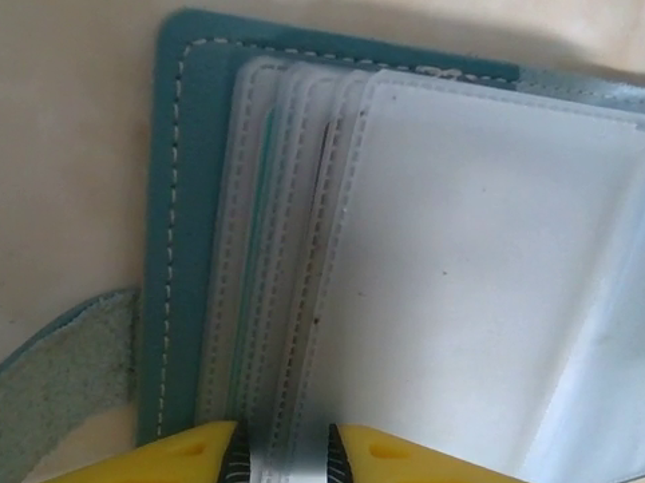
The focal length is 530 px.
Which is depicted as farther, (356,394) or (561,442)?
(561,442)

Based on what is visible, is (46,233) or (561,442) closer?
(46,233)

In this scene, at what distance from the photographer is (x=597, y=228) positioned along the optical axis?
110 mm

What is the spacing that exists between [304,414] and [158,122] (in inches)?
2.17

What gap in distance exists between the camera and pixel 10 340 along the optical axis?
0.249ft

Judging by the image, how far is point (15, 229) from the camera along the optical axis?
0.233 feet

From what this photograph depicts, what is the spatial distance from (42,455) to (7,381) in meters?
0.014

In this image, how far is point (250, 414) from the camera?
3.59 inches

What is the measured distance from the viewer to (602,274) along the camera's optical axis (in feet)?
0.382

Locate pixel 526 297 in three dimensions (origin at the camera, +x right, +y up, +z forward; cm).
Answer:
(4.0, -1.1, 10.7)

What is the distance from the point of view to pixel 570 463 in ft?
0.464

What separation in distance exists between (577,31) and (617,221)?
0.040 metres

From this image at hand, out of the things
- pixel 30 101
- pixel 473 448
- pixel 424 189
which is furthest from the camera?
pixel 473 448

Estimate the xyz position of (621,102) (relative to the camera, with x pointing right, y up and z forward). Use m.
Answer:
(0.056, 0.026, 0.104)

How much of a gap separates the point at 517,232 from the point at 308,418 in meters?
0.051

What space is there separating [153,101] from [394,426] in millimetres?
74

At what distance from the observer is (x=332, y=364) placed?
3.61 inches

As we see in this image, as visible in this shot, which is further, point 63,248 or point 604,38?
point 604,38

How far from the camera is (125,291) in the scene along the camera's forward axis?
0.080 m

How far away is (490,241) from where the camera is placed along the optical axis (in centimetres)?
9.8

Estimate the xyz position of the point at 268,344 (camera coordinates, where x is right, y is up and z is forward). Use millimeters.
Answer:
(-9, -17, 87)

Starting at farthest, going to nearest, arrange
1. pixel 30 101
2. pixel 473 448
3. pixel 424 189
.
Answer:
pixel 473 448 → pixel 424 189 → pixel 30 101
